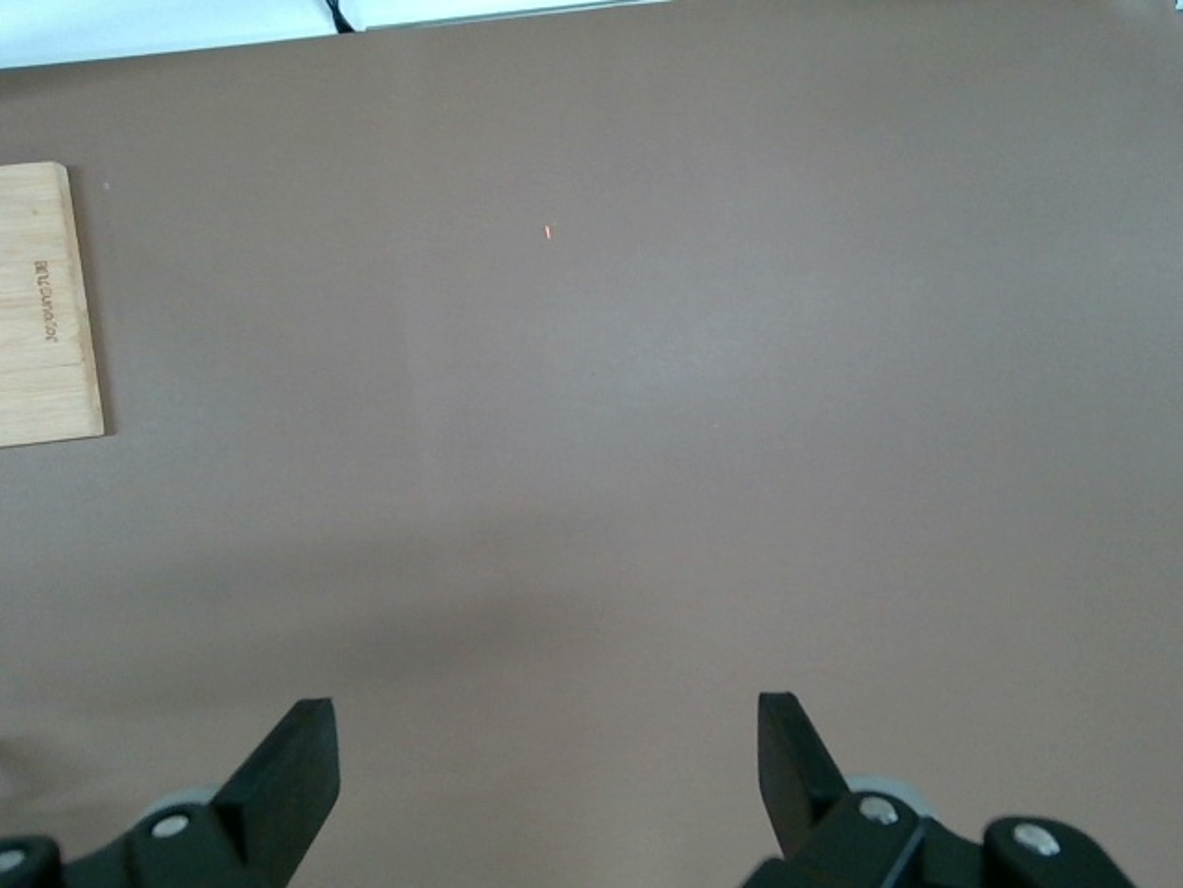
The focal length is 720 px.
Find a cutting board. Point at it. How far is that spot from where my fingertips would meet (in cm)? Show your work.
Where the fingertips would meet: at (549, 707), depth ≈ 16.4 cm
Cutting board: at (47, 352), depth ≈ 62.4 cm
Ahead = object depth − fingertip depth = 62.4 − 16.4 = 46.0 cm
Right of the fingertips ≈ -47.3 cm
Down from the fingertips ≈ -14.3 cm
Distance = √(ahead² + right² + down²) = √(46.0² + (-47.3)² + (-14.3)²) = 67.5 cm
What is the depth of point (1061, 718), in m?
0.664
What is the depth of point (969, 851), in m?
0.102
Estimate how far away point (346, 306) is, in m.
0.639
